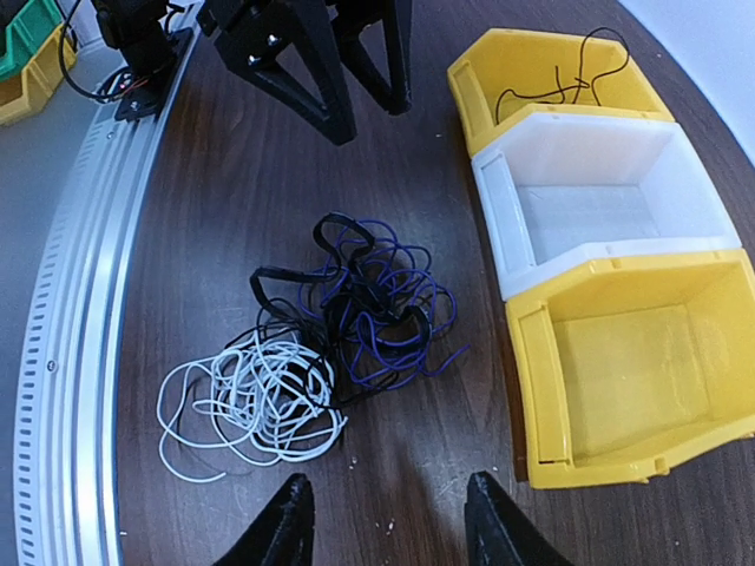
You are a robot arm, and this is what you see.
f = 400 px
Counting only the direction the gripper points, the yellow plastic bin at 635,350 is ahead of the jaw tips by 5.9 inches.
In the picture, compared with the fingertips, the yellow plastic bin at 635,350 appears higher.
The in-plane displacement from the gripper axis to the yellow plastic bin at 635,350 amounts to 7.3 inches right and 2.5 inches down.
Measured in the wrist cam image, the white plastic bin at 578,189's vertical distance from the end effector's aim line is 1.3 inches up.
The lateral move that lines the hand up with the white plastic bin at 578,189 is 6.7 inches right.
